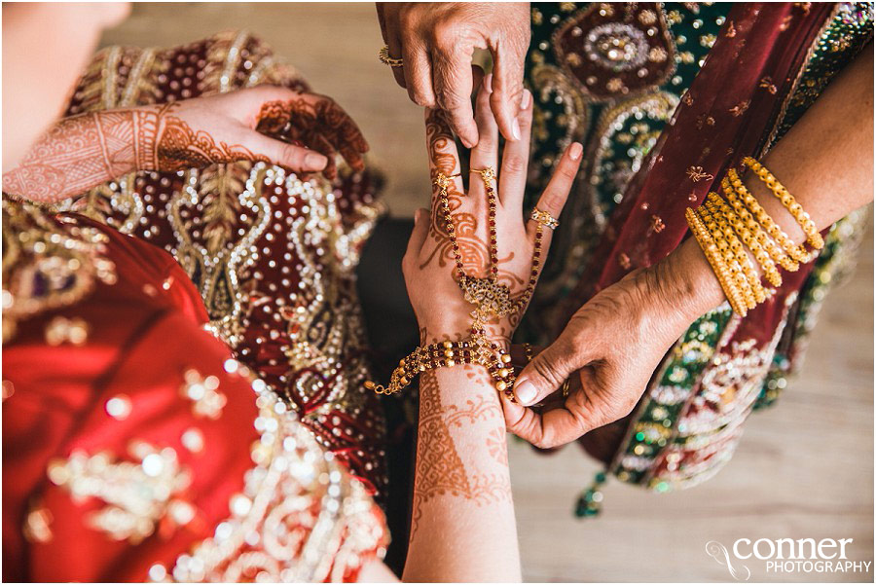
What is the true length of the yellow gold bangle at [715, 262], not its size in pixels?

6.3 centimeters.

I'd like to know the width of the stack of gold bangles.

7.4 centimeters.

Tell me the distance between the camera and the yellow gold bangle at [715, 262].

38.2 centimeters.

What's the depth of the stack of gold bangles in this frame?

37.6 centimeters.

How far from the yellow gold bangle at [715, 262] is the stack of gold bangles at [751, 233]?

2.3 centimeters.

